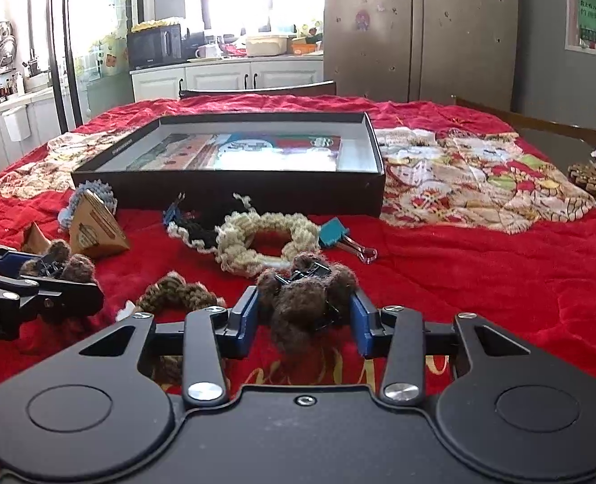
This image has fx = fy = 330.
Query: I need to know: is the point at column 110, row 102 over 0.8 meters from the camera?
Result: Yes
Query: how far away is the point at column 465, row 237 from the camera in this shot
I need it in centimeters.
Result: 24.9 centimeters
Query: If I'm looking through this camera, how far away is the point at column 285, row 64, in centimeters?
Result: 171.0 centimeters
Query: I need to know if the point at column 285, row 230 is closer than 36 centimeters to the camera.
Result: Yes
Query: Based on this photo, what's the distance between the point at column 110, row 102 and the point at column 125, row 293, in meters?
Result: 2.304 meters
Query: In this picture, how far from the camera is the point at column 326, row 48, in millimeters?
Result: 1309 millimeters
